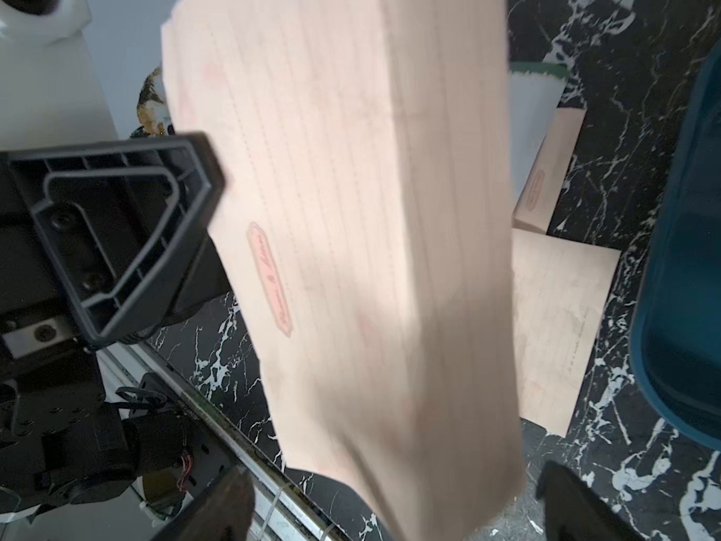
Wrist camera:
1. Tell which is farther away: point (151, 390) or the peach stationery paper sheet @ (361, 234).
point (151, 390)
2. Give the depth of point (267, 302) relative to the camera. Answer in centimeters. Leave out the unit.
12.1
3. Please tell me the depth of point (315, 353) as seen from the camera. Answer in centimeters. Leave out the unit.
11.3
4. Give me the depth of point (308, 3). Answer in centimeters. Leave out the unit.
7.4
5. If I'm looking through this camera, how far away is point (108, 297) (centimeters)? Leave out the unit.
13.3
6. Depth ordering question: point (23, 232) in front of point (292, 285) relative to the camera?
no
